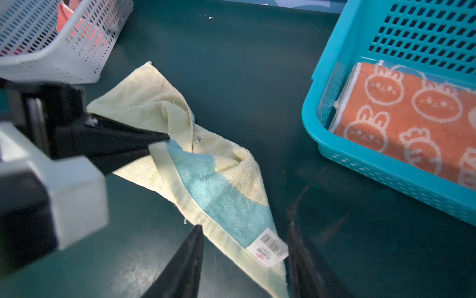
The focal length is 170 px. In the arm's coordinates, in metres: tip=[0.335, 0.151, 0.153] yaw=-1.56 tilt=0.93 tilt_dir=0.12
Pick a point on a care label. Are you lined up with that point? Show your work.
Care label: at (268, 247)
Going straight down, the gripper lands at: (251, 231)
Gap right in the picture ≈ 0.018 m
Gap up in the picture ≈ -0.015 m
Picture right, in the arm's axes = (cos(yaw), sin(yaw)) = (cos(-1.56), sin(-1.56)) = (0.011, -1.000)
Picture up, in the arm's axes = (-sin(yaw), cos(yaw)) = (1.000, 0.011)
Move = gap right × picture right + gap up × picture up = 0.018 × (0.011, -1.000) + (-0.015) × (1.000, 0.011) = (-0.015, -0.018) m
Goal = tip + move = (0.335, 0.151) + (-0.015, -0.018) = (0.320, 0.133) m
Distance to move = √((-0.015)² + (-0.018)²) = 0.023 m
Lined up (within 0.02 m)? 0.023 ≥ 0.02, so no
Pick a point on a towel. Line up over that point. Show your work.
Towel: at (217, 171)
Going straight down, the gripper lands at: (251, 231)
Gap right in the picture ≈ -0.033 m
Gap up in the picture ≈ 0.057 m
Picture right, in the arm's axes = (cos(yaw), sin(yaw)) = (cos(-1.56), sin(-1.56)) = (0.011, -1.000)
Picture up, in the arm's axes = (-sin(yaw), cos(yaw)) = (1.000, 0.011)
Move = gap right × picture right + gap up × picture up = -0.033 × (0.011, -1.000) + 0.057 × (1.000, 0.011) = (0.057, 0.034) m
Goal = tip + move = (0.335, 0.151) + (0.057, 0.034) = (0.392, 0.185) m
Distance to move = √(0.057² + 0.034²) = 0.066 m
Lined up already (within 0.02 m)? 0.066 ≥ 0.02, so no
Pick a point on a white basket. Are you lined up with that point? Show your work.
White basket: at (42, 54)
Going straight down, the gripper lands at: (251, 231)
Gap right in the picture ≈ -0.325 m
Gap up in the picture ≈ 0.243 m
Picture right, in the arm's axes = (cos(yaw), sin(yaw)) = (cos(-1.56), sin(-1.56)) = (0.011, -1.000)
Picture up, in the arm's axes = (-sin(yaw), cos(yaw)) = (1.000, 0.011)
Move = gap right × picture right + gap up × picture up = -0.325 × (0.011, -1.000) + 0.243 × (1.000, 0.011) = (0.239, 0.328) m
Goal = tip + move = (0.335, 0.151) + (0.239, 0.328) = (0.574, 0.479) m
Distance to move = √(0.239² + 0.328²) = 0.406 m
Lined up (within 0.02 m)? 0.406 ≥ 0.02, so no
